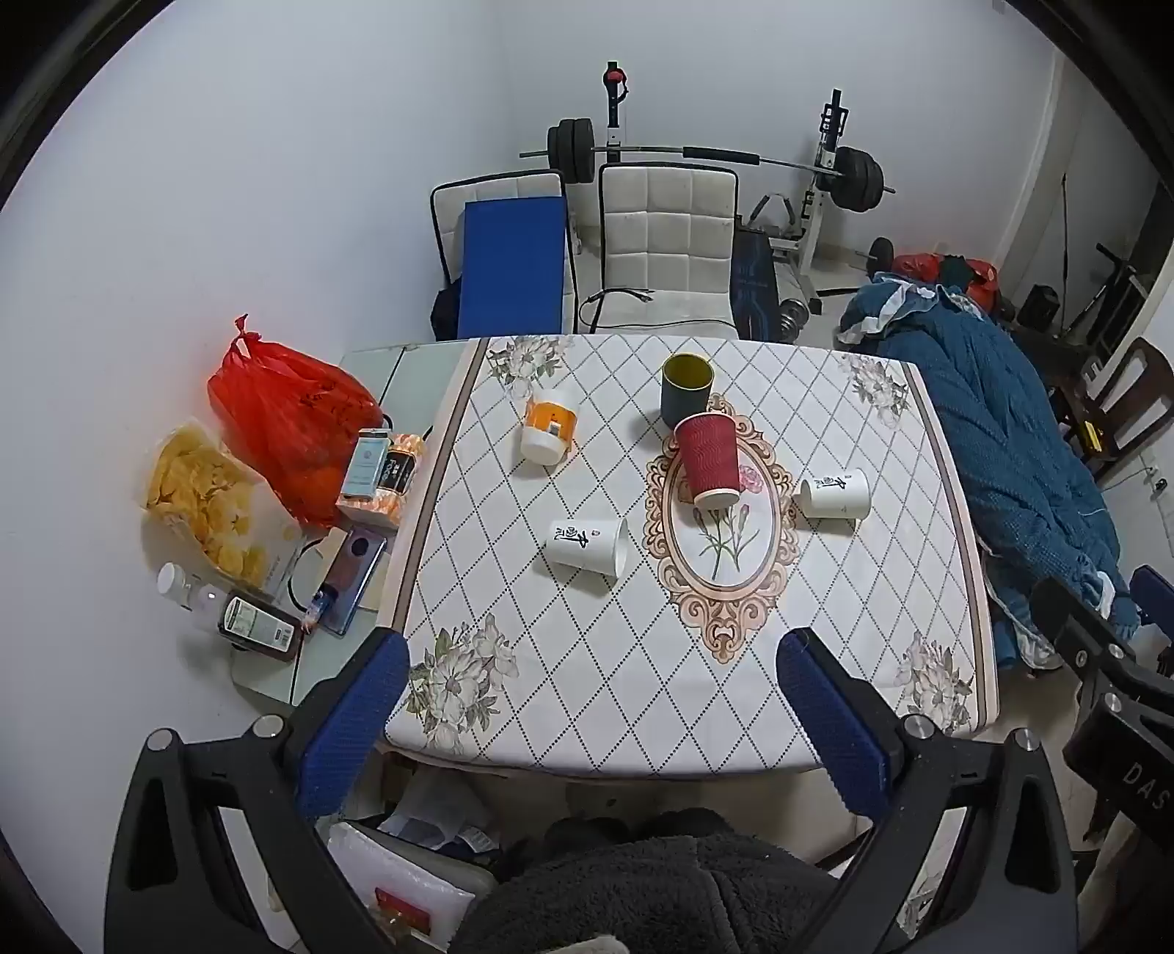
1. If I'm facing the camera, should I look to my right or left of the phone to find the orange-and-white cup at pixel 549,430?
left
2. Splitting the image down the middle and listing items per half, on which half's list, left or right, does the phone not appear?
right
3. Cropping away the upper part of the picture bit by bit, which of the phone or the orange-and-white cup at pixel 549,430 is the last to remain?
the phone
4. If the red bag at pixel 282,418 slid sideways at a constant speed, which way, right or left, would get it out of the photo sooner?
left
